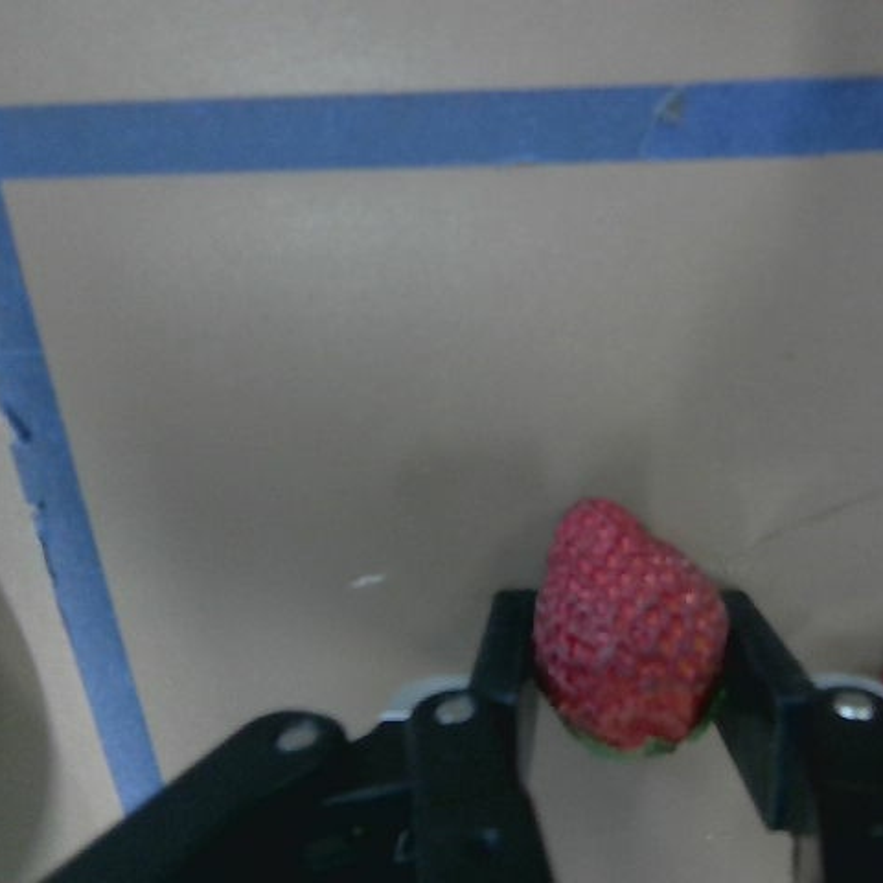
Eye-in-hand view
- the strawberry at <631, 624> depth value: 123 mm
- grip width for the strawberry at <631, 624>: 28 mm
